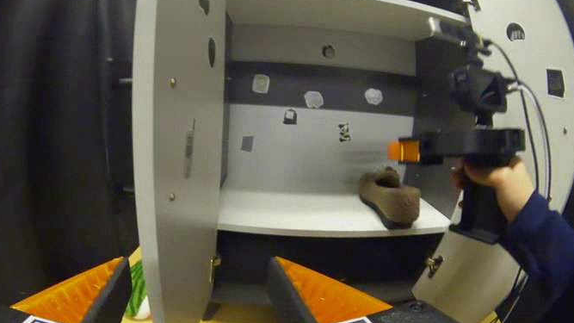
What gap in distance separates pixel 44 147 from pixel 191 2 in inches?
20.56

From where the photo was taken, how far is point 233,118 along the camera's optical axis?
0.602 m

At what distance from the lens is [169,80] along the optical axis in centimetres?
16.7

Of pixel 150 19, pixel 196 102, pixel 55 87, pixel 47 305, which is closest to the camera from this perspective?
pixel 47 305

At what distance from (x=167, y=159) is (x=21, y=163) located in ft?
1.597

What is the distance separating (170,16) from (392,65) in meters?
0.555

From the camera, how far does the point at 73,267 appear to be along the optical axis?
1.693 ft

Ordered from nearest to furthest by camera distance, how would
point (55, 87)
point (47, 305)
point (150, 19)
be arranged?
point (47, 305) < point (150, 19) < point (55, 87)

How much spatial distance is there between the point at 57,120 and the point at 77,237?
14.01 inches

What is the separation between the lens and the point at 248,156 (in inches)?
25.21

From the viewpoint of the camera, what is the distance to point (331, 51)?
56.0 centimetres

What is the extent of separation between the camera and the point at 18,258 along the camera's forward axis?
0.363 metres

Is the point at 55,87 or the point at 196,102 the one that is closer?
the point at 196,102

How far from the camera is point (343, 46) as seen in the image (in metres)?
0.557

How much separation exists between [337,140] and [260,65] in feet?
0.847

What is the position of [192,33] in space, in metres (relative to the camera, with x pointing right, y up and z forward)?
(-0.076, 0.128, 0.205)

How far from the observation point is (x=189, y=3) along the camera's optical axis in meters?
0.188

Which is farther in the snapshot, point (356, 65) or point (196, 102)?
point (356, 65)

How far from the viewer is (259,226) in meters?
0.485

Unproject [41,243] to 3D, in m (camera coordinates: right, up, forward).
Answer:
(-0.540, -0.239, 0.421)

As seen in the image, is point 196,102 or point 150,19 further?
point 196,102

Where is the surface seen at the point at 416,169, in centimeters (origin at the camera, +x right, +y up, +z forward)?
(33.0, -2.7, 64.2)

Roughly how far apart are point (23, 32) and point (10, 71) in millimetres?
105
